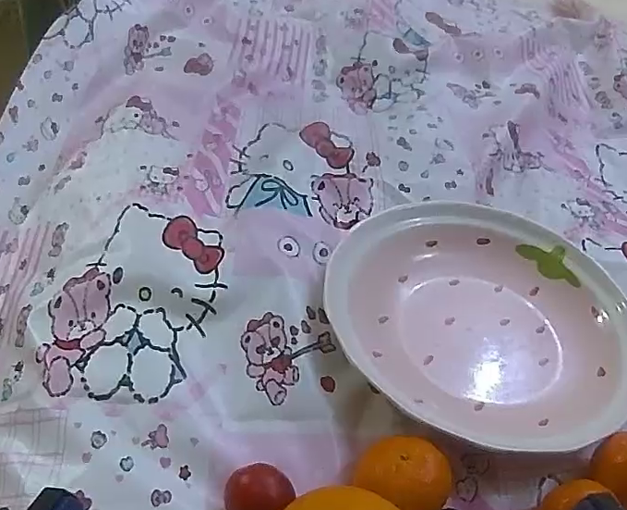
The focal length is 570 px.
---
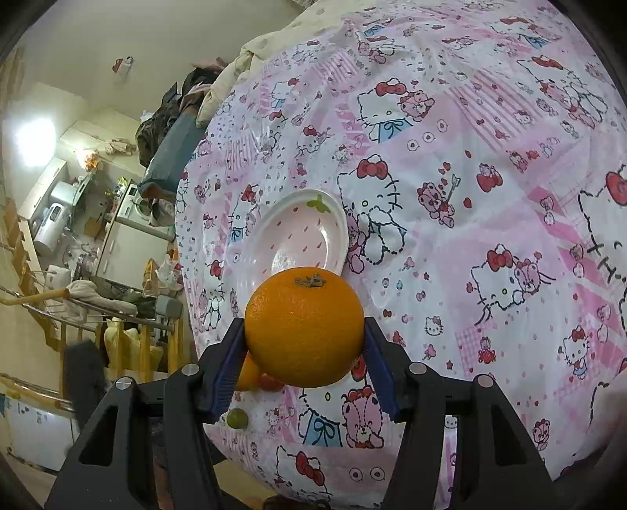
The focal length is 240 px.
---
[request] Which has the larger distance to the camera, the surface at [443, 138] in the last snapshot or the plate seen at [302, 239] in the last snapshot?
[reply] The plate seen at [302, 239] in the last snapshot.
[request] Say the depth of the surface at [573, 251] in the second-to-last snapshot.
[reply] About 36.6 centimeters.
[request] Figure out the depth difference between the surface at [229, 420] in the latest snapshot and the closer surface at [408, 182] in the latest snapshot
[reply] About 4.5 centimeters.
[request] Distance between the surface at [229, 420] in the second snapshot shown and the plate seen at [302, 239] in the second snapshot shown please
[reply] About 28.1 centimeters.
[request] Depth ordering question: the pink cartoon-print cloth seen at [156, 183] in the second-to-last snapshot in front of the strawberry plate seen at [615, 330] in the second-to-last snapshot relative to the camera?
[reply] No.
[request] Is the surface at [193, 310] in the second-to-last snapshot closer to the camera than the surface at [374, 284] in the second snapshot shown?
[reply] No.
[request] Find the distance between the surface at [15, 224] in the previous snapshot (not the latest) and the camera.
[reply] About 37.2 centimeters.
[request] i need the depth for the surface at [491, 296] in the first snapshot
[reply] About 35.9 centimeters.
